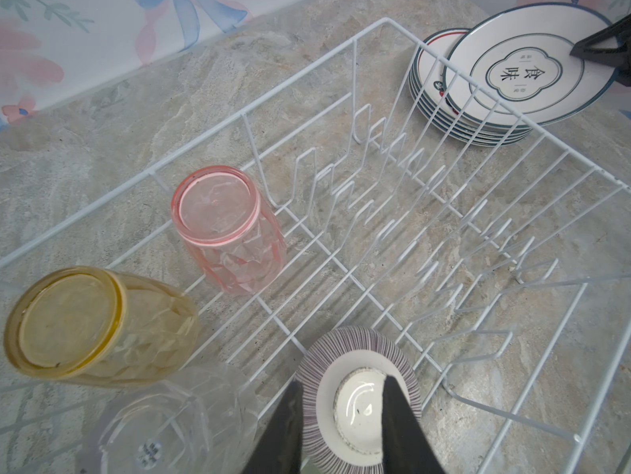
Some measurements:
Pointing the fingers straight at the striped bowl at (x=358, y=401) calls for a shift of 1 inch to the right and 3 inches down.
Pointing the fingers straight at the pink tumbler at (x=226, y=231) calls for a shift of 3 inches to the left and 0 inches up.
The gripper's remaining advance to be level with the pink tumbler at (x=226, y=231) is 4 inches.
To be level with the striped bowl at (x=358, y=401), the gripper must still advance 2 inches.
Measured at the fingertips, my distance to the yellow tumbler at (x=93, y=326) is 6 inches.
